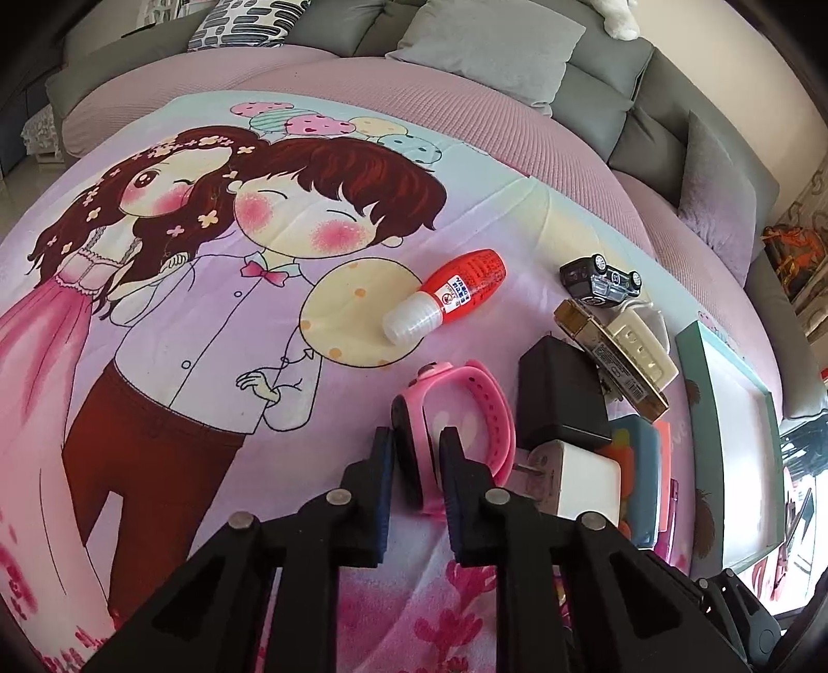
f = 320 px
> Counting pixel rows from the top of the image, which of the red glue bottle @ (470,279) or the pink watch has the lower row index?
The red glue bottle
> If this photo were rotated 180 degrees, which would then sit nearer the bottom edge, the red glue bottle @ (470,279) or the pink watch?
The red glue bottle
